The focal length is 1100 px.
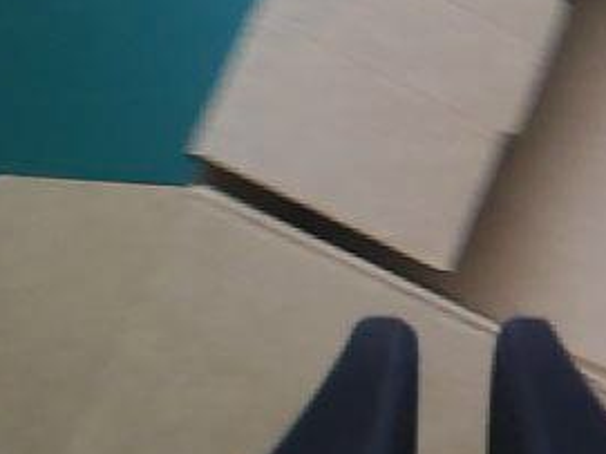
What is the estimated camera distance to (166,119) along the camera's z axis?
54.8cm

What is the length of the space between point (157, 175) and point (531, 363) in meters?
0.445

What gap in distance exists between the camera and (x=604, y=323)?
44.3 cm

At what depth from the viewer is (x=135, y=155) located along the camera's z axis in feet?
1.796

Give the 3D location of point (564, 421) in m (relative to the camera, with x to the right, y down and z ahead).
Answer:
(0.022, 0.017, 0.095)

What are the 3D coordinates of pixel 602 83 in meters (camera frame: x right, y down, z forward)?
(0.132, -0.062, 0.474)

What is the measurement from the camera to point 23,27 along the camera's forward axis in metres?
0.599

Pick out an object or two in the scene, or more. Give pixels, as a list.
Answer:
- lid (133, 385)

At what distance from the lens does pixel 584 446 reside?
0.091m

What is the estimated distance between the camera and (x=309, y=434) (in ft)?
0.311

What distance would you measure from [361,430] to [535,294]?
37.3 cm

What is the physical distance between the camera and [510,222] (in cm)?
46.9

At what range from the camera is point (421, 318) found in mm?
340
